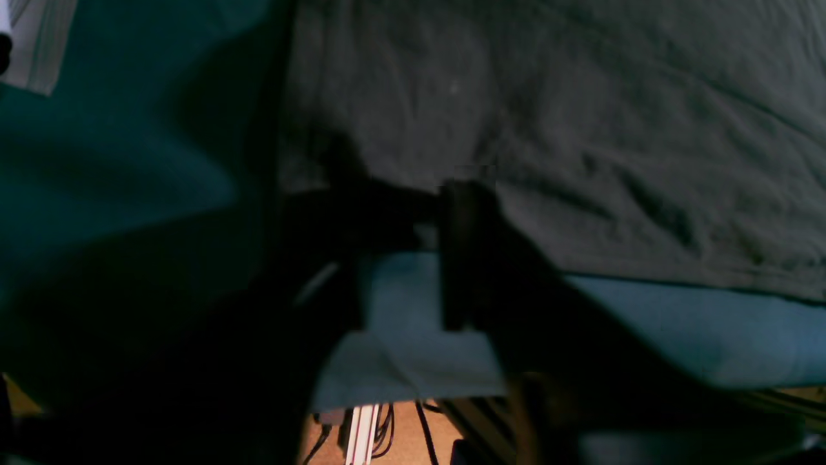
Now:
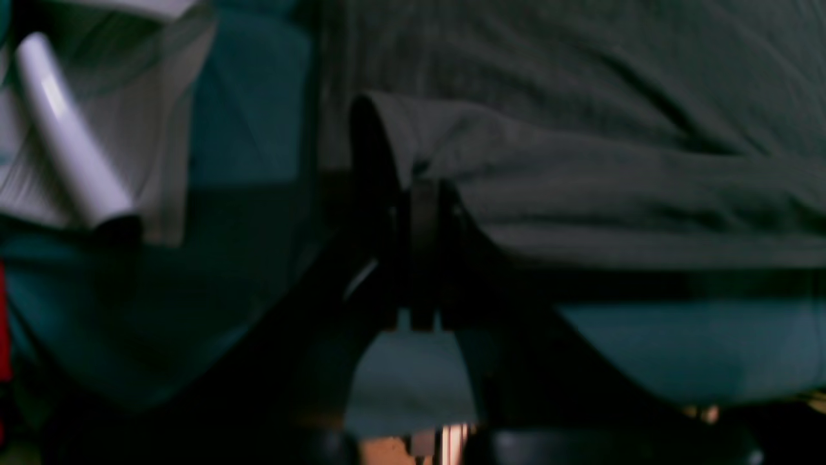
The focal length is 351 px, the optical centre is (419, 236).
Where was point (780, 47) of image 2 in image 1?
[805, 37]
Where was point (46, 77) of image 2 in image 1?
out of view
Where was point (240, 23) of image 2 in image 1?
out of view
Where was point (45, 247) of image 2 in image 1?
out of view
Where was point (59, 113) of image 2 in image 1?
out of view
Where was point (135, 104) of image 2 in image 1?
out of view
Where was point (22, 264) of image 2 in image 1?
out of view
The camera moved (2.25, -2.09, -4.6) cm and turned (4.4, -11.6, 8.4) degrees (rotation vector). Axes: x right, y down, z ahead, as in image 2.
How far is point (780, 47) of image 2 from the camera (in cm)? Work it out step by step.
Same point in image 1: (805, 37)
Lens distortion: too large to triangulate
Depth ≈ 20.0 cm
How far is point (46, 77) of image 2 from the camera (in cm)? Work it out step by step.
Same point in image 1: out of view, so can't triangulate
Depth ≈ 15.4 cm
